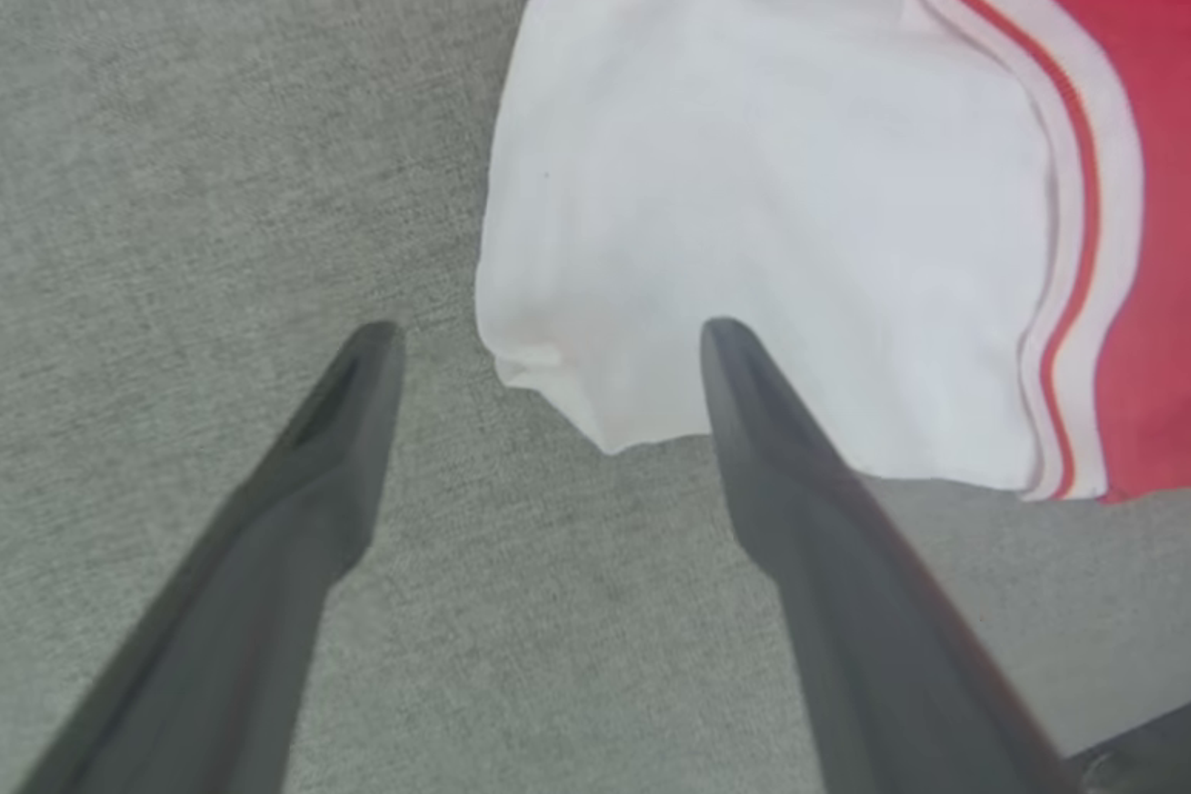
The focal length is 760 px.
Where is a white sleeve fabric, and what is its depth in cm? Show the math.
Location: (774, 168)
Edges: (504, 90), (1043, 138)
Span in the image = √((1043 - 504)² + (138 - 90)²) = 541 px
Actual span ≈ 10.8 cm
Depth = focal length × actual span / span in the image = 760 × 10.8 / 541 = 15.2 cm
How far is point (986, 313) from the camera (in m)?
0.16
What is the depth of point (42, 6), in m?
0.14
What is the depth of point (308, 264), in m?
0.15
